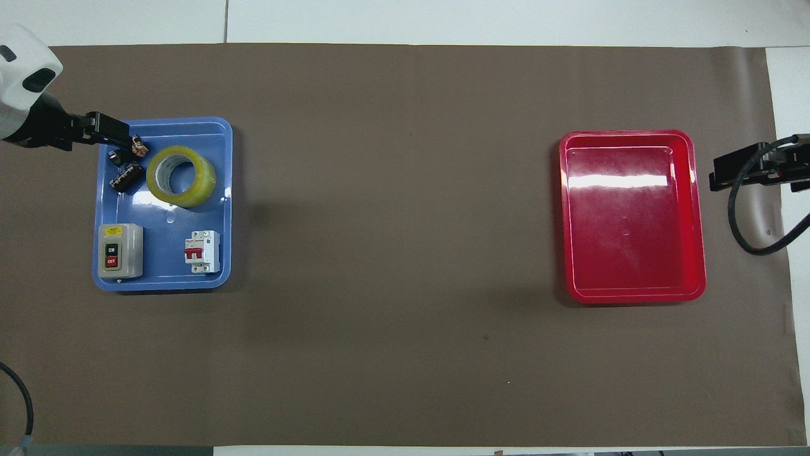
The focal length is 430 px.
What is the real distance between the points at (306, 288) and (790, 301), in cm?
94.1
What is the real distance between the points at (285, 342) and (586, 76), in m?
0.805
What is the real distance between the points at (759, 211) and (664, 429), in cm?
46.2
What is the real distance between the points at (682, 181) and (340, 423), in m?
0.811
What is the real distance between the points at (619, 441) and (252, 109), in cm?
96.1
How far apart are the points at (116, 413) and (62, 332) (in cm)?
19.1
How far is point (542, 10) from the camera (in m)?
0.915
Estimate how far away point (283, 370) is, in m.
0.830
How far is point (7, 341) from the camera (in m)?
0.838
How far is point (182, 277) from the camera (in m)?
0.842
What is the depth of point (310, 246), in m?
0.850
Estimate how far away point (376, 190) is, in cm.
86.6
